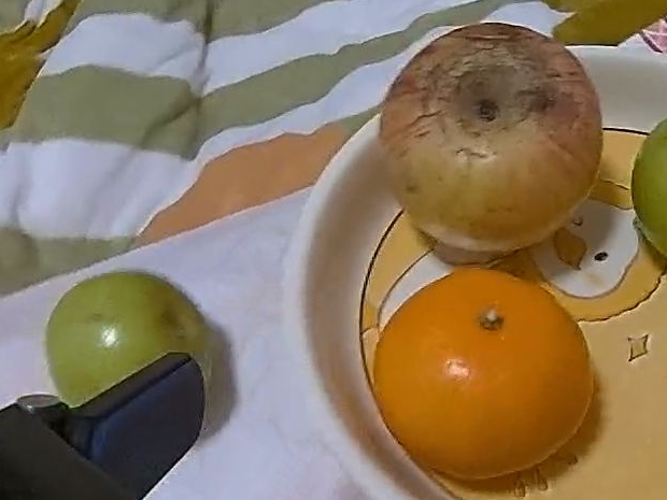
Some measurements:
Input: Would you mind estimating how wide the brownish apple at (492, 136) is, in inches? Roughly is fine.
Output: Approximately 3 inches.
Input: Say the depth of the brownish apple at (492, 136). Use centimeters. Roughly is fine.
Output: Somewhere near 24 centimeters.
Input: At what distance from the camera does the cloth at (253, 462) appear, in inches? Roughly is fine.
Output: Roughly 9 inches from the viewpoint.
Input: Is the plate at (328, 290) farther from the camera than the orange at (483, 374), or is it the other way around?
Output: It's the plate.
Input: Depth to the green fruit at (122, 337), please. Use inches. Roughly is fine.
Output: Roughly 9 inches.
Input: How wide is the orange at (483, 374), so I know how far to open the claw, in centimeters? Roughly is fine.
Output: 6 centimeters or so.
